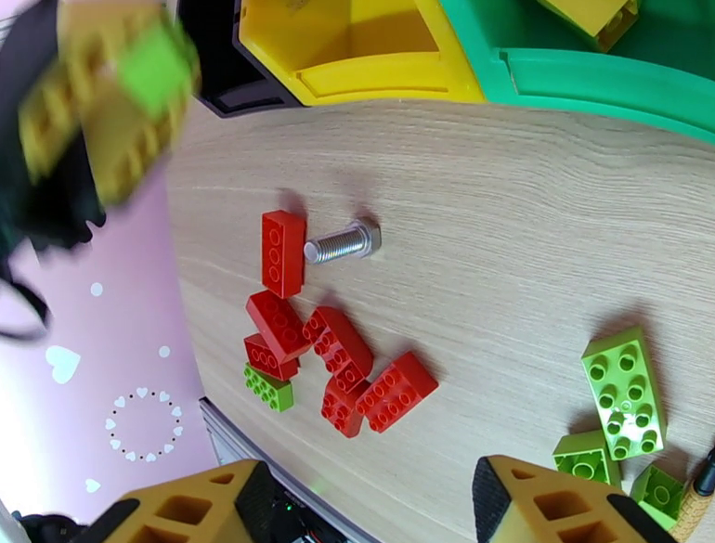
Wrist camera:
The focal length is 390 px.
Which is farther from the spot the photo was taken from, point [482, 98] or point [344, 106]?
point [344, 106]
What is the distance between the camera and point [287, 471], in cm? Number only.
47.5
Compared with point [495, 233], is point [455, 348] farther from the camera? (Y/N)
Y
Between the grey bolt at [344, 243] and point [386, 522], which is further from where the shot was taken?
point [386, 522]
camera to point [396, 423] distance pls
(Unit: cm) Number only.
28.8
